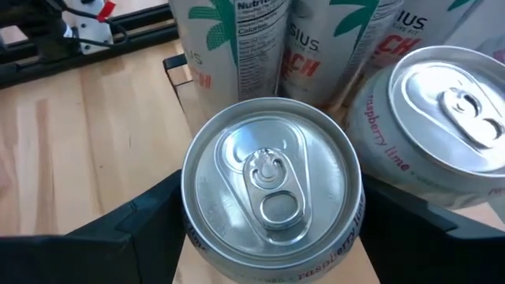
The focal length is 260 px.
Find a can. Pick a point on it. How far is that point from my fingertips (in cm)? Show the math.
Where the fingertips would meet: pixel (275, 185), depth ≈ 10.9 cm
Can: pixel (274, 196), depth ≈ 7.8 cm
Ahead = object depth - fingertip depth = 7.8 - 10.9 = -3.1 cm
Right of the fingertips ≈ -0.3 cm
Down from the fingertips ≈ -0.2 cm
Distance = sqrt(ahead^2 + right^2 + down^2) = sqrt((-3.1)^2 + (-0.3)^2 + (-0.2)^2) = 3.1 cm
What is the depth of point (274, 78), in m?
0.153
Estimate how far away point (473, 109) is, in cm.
9.4
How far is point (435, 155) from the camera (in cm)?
8.7
